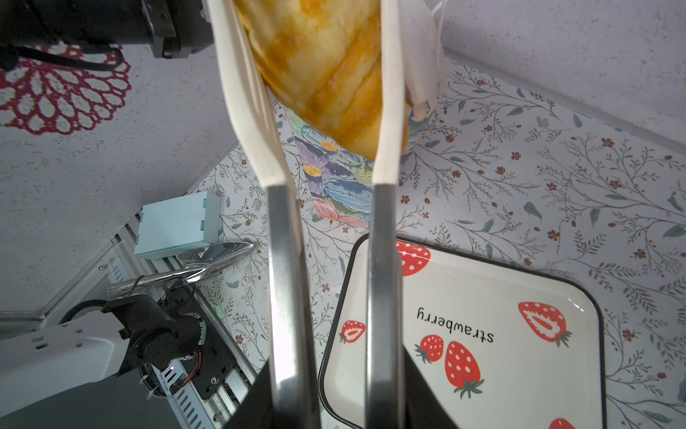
i need the depth for the surface at (584, 276)
Measure in cm. Return JSON.
=> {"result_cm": 35.6}
Tell me which of the surface at (104, 394) and the surface at (367, 386) sits nearer to the lens. Return JSON.
=> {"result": "surface at (367, 386)"}
What's the depth to the surface at (572, 58) in cm? Return JSON.
=> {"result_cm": 43.0}
Between the surface at (450, 366) and the surface at (59, 353), which is nearer the lens? Return JSON.
=> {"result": "surface at (59, 353)"}
Please tell me the depth of the surface at (125, 118) as seen from the camera. Measure in cm. Return JSON.
=> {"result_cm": 45.2}
